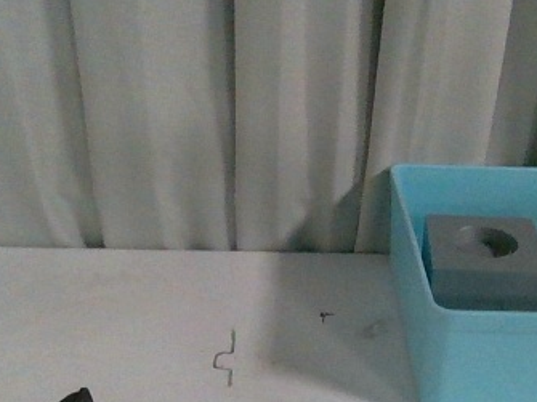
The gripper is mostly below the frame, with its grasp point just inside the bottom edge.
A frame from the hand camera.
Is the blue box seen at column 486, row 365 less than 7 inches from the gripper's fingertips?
no
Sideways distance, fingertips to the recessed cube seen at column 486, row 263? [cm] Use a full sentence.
To be in line with the recessed cube seen at column 486, row 263, the fingertips should slide 14.5 centimeters to the right.
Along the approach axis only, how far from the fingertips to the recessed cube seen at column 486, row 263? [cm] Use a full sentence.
Looking down the gripper's axis, the fingertips are behind the recessed cube seen at column 486, row 263 by 34.4 centimeters.
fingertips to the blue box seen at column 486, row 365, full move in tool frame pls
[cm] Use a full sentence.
The hand-frame displacement from the fingertips to the blue box seen at column 486, row 365 is 12.6 centimeters to the right, 20.2 centimeters down and 25.6 centimeters forward.
